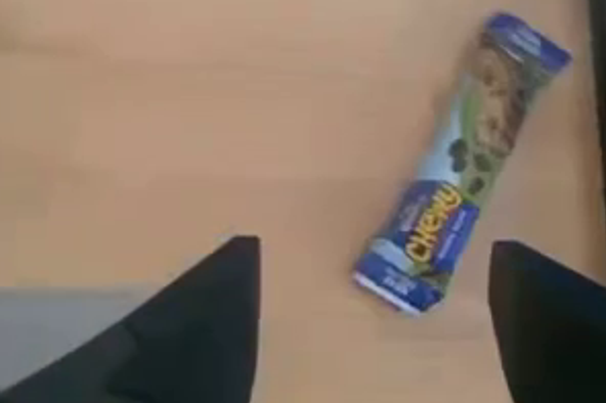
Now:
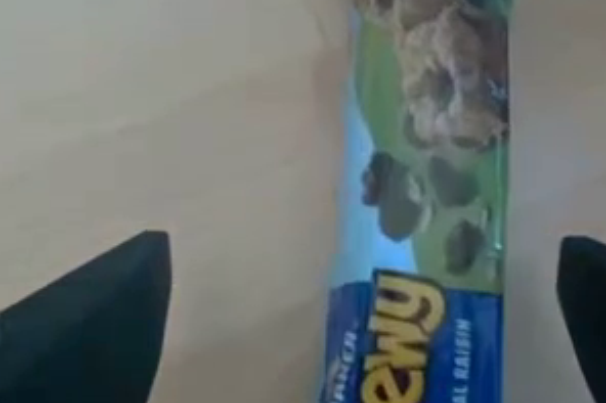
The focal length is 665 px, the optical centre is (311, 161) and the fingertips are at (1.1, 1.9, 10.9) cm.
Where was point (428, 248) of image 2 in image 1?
[464, 180]
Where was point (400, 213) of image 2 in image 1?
[459, 163]
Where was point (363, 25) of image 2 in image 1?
[472, 85]
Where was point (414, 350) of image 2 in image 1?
[444, 213]
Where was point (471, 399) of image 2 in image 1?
[455, 238]
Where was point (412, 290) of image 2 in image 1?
[452, 192]
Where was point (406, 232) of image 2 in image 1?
[458, 170]
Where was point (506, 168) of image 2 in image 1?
[503, 166]
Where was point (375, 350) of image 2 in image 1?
[430, 207]
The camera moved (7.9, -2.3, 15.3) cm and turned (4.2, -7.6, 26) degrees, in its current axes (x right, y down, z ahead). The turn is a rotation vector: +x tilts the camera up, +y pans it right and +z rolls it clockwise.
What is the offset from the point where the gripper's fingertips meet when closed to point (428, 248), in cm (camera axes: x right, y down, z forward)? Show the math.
Same point in image 1: (464, 180)
Lens distortion: small
Corrected for the turn = (464, 180) rotated by (-4.2, 7.6, -26) degrees = (561, 137)
Shift in x = 561 − 428 = 133 px
Pixels from centre = 561 − 311 = 250 px
Depth = (focal length × move right − pixels from centre × move ahead) / shift = (665 × 7.9 − 250 × 15.3) / 133 = (5253.5 − 3825) / 133 = 1428.5 / 133 = 10.7 cm
Right of the camera = (x − centre x) × depth / focal length = (428 − 311) × 10.7 / 665 = 1.9 cm
Down from the camera = (y − centre y) × depth / focal length = (248 − 161) × 10.7 / 665 = 1.4 cm
From the fingertips = (right, down, depth) − fingertips = (1.9, 1.4, 10.7) − (1.1, 1.9, 10.9) = (0.8, -0.5, -0.2) cm
Is that point where the fingertips would close? yes
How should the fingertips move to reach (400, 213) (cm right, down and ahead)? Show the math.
Same point in image 1: (459, 163)
Lens distortion: small
Corrected for the turn = (459, 163) rotated by (-4.2, 7.6, -26) degrees = (548, 123)
Shift in x = 548 − 400 = 148 px
Pixels from centre = 548 − 311 = 237 px
Depth = (focal length × move right − pixels from centre × move ahead) / shift = (665 × 7.9 − 237 × 15.3) / 148 = (5253.5 − 3626.1) / 148 = 1627.4 / 148 = 11.0 cm
Right of the camera = (x − centre x) × depth / focal length = (400 − 311) × 11.0 / 665 = 1.5 cm
Down from the camera = (y − centre y) × depth / focal length = (213 − 161) × 11.0 / 665 = 0.9 cm
From the fingertips = (right, down, depth) − fingertips = (1.5, 0.9, 11.0) − (1.1, 1.9, 10.9) = (0.4, -1.0, 0.1) cm
Is that point where the fingertips would close? yes
